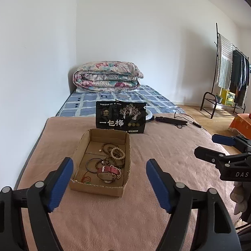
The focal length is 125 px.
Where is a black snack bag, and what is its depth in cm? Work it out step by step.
Location: (121, 118)
Opposite edges: (95, 113), (146, 118)
Apparent size = sqrt((146 - 95)^2 + (118 - 113)^2) = 51 px
Physical size ≈ 23.9 cm
Distance from the camera = focal length * physical size / apparent size = 125 * 23.9 / 51 = 58.6 cm
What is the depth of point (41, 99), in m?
0.584
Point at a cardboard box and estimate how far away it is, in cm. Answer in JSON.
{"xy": [88, 187], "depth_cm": 29.4}
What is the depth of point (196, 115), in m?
1.623
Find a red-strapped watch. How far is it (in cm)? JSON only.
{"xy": [108, 170], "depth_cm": 32.7}
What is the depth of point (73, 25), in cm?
110.9
